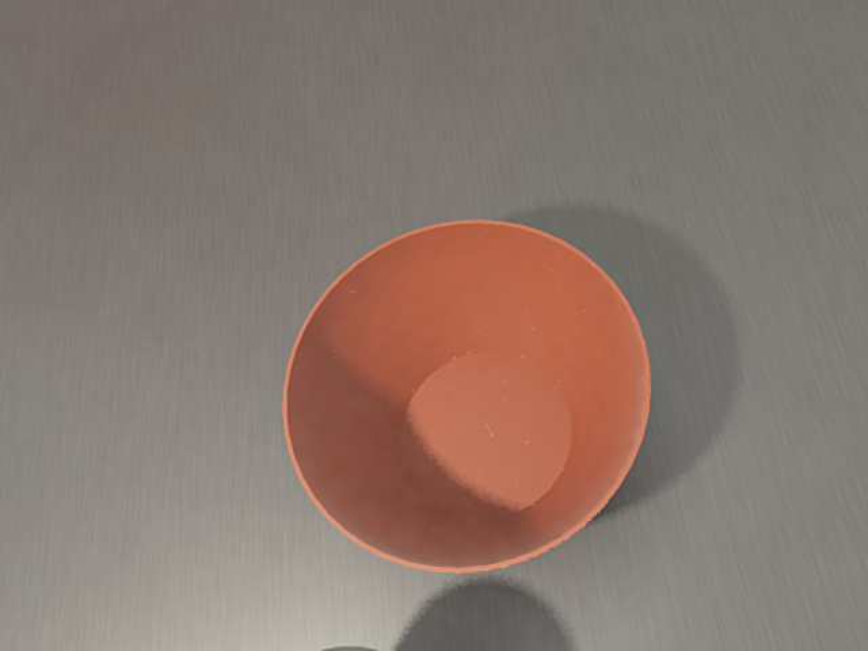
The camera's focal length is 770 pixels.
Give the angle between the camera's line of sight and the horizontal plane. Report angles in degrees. around 63°
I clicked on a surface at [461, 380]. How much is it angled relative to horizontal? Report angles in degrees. around 0°
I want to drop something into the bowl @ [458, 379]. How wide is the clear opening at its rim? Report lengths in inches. around 6.1 in
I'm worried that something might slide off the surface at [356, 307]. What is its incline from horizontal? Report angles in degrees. around 74°
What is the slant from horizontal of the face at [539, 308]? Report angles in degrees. around 63°
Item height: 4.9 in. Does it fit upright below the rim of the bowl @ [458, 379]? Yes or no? no
